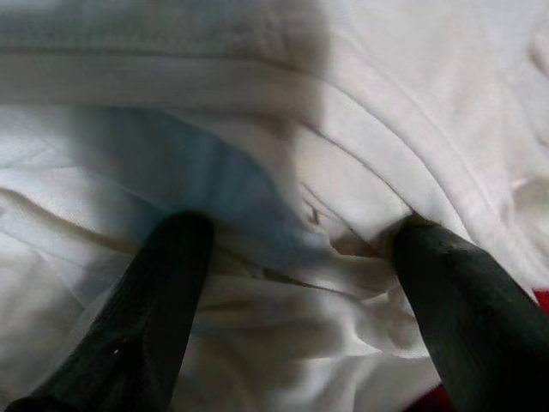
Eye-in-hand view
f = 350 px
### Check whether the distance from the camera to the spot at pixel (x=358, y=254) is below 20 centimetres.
Yes.

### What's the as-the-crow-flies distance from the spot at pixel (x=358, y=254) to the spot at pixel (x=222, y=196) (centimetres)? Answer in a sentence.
The straight-line distance between the spot at pixel (x=358, y=254) and the spot at pixel (x=222, y=196) is 4.2 centimetres.

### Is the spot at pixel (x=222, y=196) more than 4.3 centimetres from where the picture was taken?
Yes.

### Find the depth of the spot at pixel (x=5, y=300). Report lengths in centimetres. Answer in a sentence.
Looking through the camera, the spot at pixel (x=5, y=300) is about 9.4 centimetres away.

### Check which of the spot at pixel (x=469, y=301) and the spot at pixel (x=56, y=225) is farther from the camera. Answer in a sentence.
Of the spot at pixel (x=469, y=301) and the spot at pixel (x=56, y=225), the camera is farther from the spot at pixel (x=56, y=225).

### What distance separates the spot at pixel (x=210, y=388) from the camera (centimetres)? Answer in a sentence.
The z-distance from the camera to the spot at pixel (x=210, y=388) is 10.0 centimetres.

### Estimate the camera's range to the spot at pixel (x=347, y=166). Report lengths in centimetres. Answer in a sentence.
Looking through the camera, the spot at pixel (x=347, y=166) is about 8.6 centimetres away.

